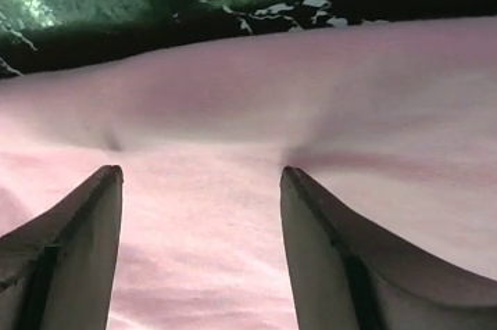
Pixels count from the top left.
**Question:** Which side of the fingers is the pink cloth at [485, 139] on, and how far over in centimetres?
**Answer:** 6.8 to the right

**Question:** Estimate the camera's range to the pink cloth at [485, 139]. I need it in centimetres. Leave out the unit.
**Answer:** 12.8

